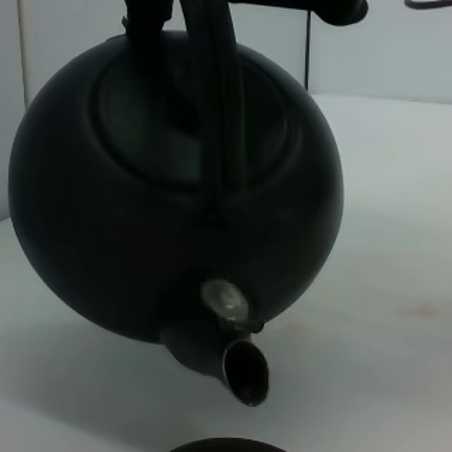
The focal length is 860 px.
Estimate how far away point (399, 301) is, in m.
0.426
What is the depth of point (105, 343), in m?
0.399
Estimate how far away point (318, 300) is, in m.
0.430
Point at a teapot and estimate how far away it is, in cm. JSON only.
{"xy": [175, 185], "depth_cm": 26.8}
